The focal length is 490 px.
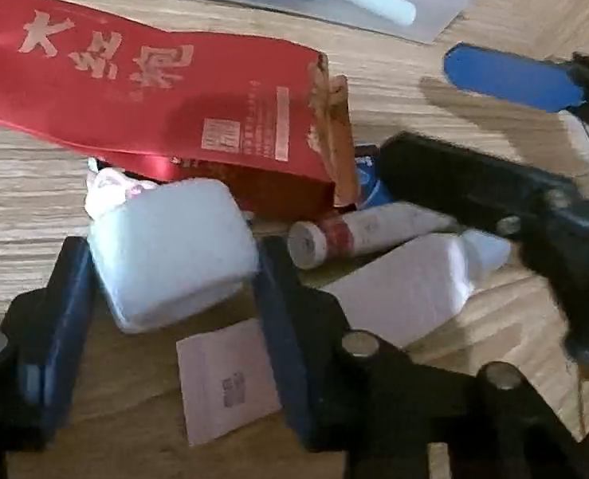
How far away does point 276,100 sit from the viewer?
14.5 centimetres

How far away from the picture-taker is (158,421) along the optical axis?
119 mm

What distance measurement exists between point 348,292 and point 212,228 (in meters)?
0.056

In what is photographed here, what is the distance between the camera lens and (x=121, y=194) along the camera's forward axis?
0.125 m

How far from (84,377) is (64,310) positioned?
1.45 inches

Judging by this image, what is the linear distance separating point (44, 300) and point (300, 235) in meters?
0.085

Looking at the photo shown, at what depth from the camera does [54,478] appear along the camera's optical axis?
0.099 metres

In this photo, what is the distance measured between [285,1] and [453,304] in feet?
0.504

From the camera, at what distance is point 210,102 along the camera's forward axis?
139 mm

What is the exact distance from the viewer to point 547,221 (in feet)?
0.335

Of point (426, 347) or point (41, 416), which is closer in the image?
point (41, 416)

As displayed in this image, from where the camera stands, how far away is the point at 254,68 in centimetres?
15.0

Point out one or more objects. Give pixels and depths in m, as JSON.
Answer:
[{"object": "pink card", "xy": [229, 382], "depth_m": 0.119}, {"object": "white block", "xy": [171, 249], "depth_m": 0.104}, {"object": "red tea pouch", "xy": [138, 91], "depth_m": 0.137}]

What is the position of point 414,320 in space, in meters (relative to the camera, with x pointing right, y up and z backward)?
(0.041, -0.028, -0.161)

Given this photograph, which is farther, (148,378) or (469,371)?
(469,371)

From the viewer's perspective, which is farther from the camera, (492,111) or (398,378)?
(492,111)

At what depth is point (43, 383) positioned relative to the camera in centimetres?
7.1

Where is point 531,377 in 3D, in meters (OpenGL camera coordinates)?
(0.109, -0.066, -0.198)
